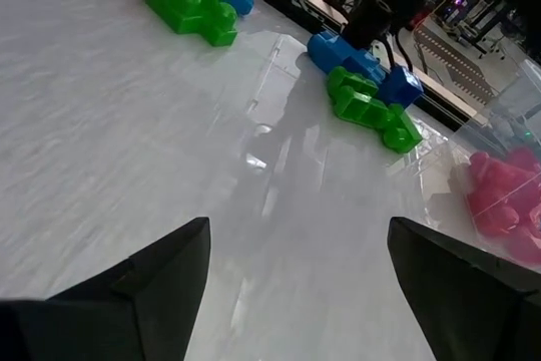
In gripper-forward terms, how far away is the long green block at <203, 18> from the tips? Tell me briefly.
Close to 320 mm.
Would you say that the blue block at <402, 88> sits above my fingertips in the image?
Yes.
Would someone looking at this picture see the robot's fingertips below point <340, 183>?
Yes.
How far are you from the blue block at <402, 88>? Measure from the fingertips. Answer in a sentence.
The gap is 407 mm.
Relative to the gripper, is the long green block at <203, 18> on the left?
Yes
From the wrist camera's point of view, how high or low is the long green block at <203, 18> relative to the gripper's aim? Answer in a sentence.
That's 99 mm up, gripper frame.
